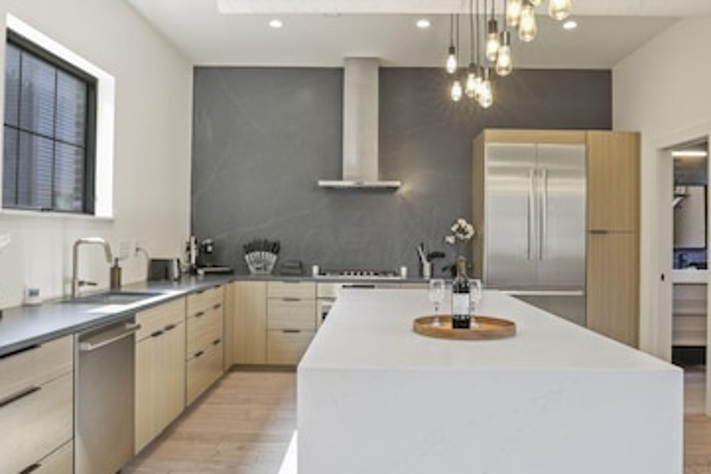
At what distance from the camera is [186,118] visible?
5.81m

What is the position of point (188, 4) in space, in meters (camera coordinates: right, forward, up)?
(-1.21, 4.37, 1.68)

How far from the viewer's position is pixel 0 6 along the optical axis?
9.50ft

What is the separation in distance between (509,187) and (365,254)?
5.05 feet

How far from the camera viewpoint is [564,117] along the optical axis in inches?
231

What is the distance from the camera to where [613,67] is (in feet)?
19.0

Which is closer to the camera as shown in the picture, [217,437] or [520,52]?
[217,437]

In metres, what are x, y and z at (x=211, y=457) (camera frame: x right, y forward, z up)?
(-0.80, 3.31, -1.22)

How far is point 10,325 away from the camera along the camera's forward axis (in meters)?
2.45

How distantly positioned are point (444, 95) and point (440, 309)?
11.4ft

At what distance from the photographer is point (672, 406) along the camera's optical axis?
164cm

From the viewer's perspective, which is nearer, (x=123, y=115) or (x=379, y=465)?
(x=379, y=465)

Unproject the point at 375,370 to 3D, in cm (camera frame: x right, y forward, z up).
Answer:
(5, 166, -37)

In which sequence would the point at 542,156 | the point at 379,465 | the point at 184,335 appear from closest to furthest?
the point at 379,465, the point at 184,335, the point at 542,156

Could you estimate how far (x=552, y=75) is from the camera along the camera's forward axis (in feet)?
19.3

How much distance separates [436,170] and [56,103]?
11.2 feet

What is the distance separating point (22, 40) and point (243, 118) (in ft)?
8.88

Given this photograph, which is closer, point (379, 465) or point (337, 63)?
point (379, 465)

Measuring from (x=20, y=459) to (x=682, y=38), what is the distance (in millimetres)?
4921

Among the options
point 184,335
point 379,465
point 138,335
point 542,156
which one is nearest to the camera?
point 379,465

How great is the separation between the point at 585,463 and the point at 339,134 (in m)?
4.66

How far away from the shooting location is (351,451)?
5.45 feet

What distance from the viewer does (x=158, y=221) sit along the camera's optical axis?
5107mm
